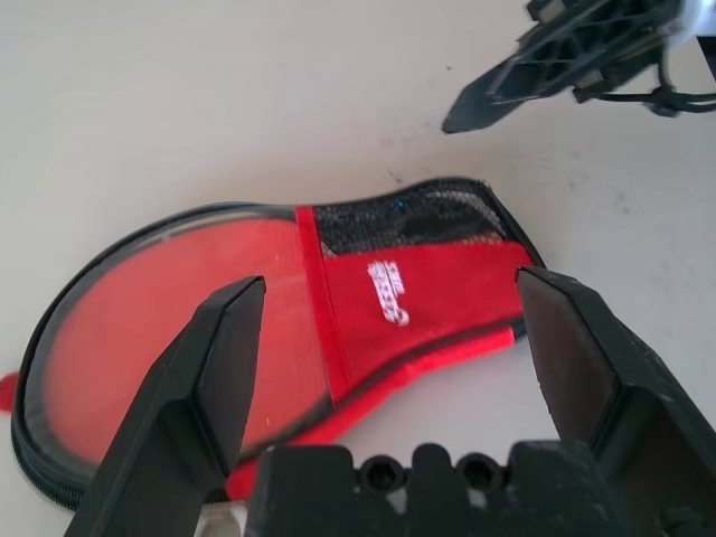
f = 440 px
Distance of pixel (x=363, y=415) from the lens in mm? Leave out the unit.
224
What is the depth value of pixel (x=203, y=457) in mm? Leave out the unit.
84
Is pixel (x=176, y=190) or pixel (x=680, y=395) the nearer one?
pixel (x=680, y=395)
